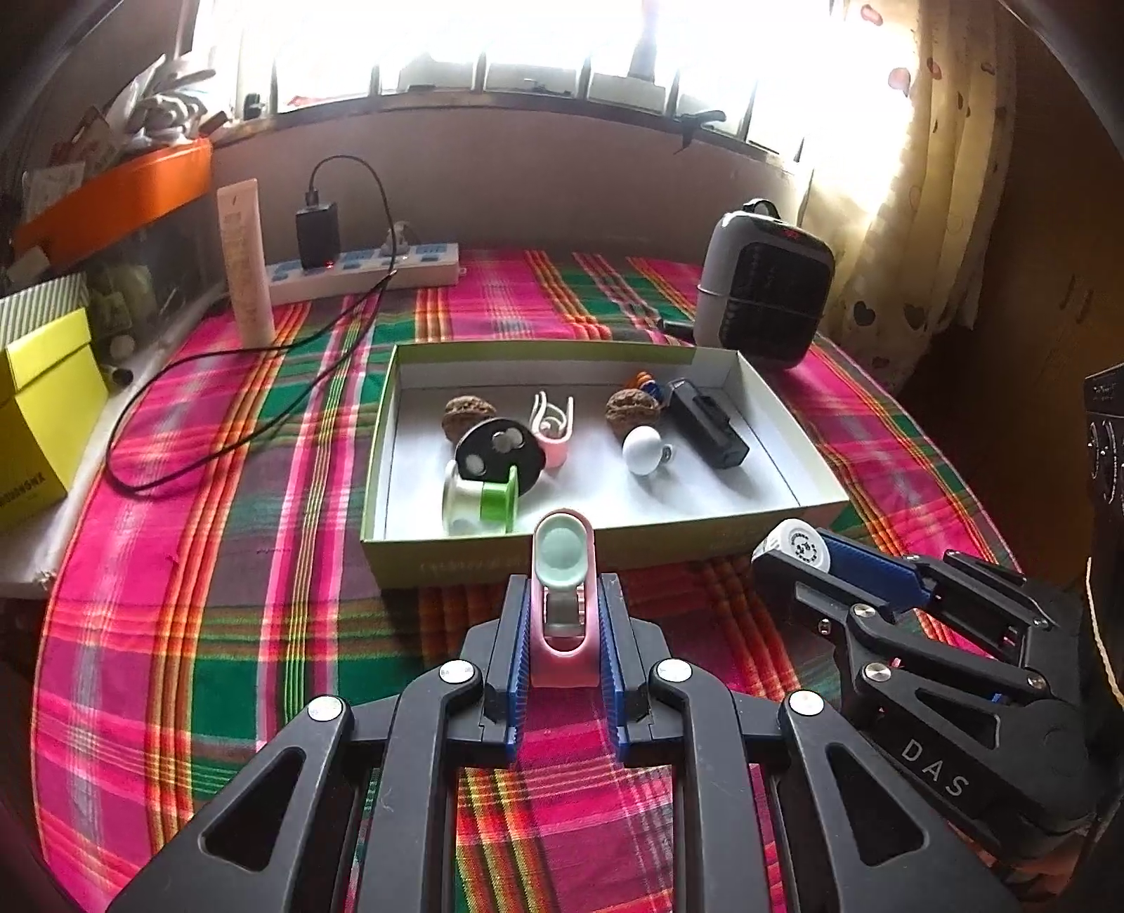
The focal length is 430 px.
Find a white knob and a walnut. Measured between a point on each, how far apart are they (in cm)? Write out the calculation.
White knob: pixel (643, 450), depth ≈ 22.6 cm
Walnut: pixel (468, 415), depth ≈ 22.2 cm
Gap in the image plane ≈ 9.4 cm
Depth gap = 22.6 − 22.2 = 0.4 cm
Total distance = √(gap in the image plane² + depth gap²) = √(9.4² + 0.4²) = 9.4 cm
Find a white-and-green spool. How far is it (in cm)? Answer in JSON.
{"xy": [482, 496], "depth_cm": 18.1}
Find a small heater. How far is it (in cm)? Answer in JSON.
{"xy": [763, 288], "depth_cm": 29.6}
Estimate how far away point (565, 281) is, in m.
0.437
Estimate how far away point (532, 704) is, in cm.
14.9
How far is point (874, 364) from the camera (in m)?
0.705
